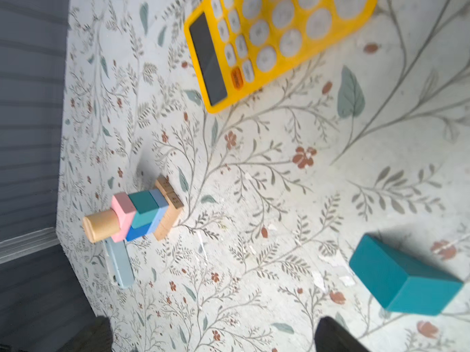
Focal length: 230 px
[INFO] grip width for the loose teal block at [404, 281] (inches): 1.5
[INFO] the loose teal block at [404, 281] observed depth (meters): 0.137
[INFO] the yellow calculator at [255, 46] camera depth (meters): 0.179
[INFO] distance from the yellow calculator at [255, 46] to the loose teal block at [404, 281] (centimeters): 18.4
